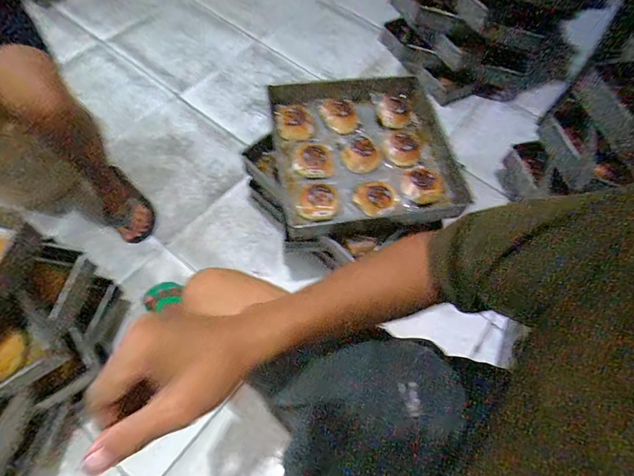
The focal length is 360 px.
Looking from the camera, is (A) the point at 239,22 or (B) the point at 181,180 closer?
(B) the point at 181,180

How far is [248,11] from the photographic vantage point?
1.617 meters

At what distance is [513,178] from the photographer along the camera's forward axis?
1.150 meters

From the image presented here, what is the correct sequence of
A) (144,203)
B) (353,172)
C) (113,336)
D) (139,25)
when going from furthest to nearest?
1. (139,25)
2. (144,203)
3. (353,172)
4. (113,336)

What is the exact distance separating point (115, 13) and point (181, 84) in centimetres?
62.5

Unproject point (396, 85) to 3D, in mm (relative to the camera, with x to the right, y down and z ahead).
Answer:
(211, -405, 956)

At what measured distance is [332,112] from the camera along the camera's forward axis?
0.940 metres

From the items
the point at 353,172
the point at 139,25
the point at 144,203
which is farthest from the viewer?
the point at 139,25

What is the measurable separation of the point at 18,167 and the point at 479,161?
4.203 ft

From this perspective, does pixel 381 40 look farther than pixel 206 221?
Yes

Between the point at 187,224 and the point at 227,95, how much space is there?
0.573 metres

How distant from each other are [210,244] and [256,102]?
2.028 feet

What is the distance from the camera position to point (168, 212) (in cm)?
105.7

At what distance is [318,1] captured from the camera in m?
1.579

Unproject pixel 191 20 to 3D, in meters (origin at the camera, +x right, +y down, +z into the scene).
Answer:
(-0.521, -0.900, 1.493)

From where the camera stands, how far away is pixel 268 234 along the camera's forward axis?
1.054 m

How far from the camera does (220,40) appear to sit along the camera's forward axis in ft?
4.848

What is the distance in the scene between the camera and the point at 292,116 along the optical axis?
925 millimetres

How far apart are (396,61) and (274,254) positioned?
40.11 inches

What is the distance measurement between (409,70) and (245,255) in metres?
1.063

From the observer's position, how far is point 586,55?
4.365ft

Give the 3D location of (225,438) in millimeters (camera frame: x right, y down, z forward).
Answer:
(-204, 448, 805)
